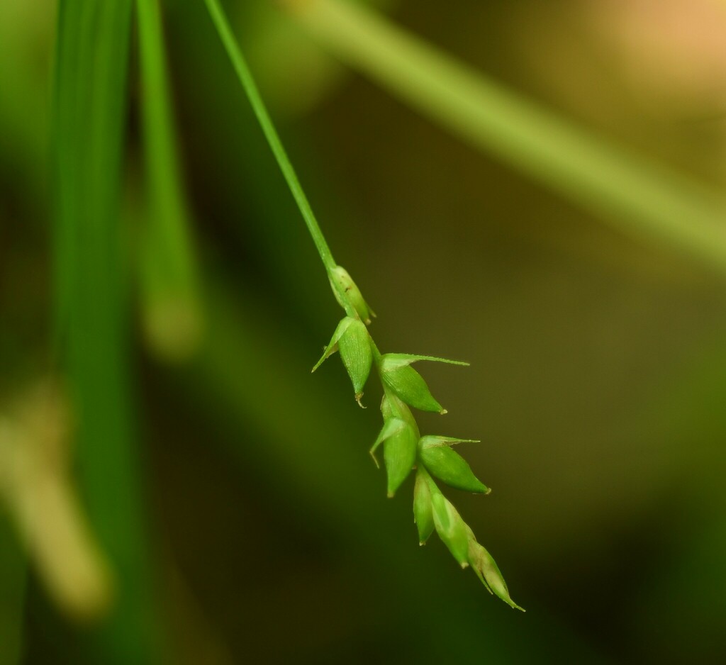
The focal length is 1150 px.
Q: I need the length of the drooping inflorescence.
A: Around 1.7cm, longest side.
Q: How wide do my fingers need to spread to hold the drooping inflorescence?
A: About 0.6cm.
